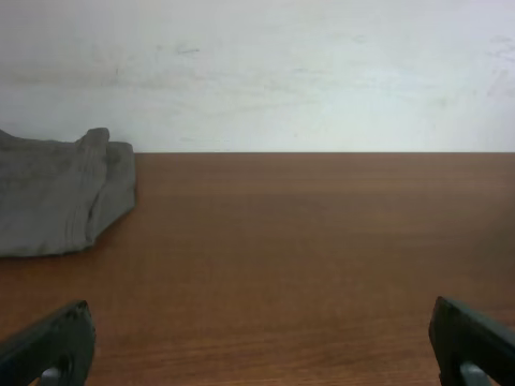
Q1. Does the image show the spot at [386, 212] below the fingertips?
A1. no

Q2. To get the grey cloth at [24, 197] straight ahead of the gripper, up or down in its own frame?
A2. down

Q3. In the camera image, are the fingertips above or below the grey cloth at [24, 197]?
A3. below

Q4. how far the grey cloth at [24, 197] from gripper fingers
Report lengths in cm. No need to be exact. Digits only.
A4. 43

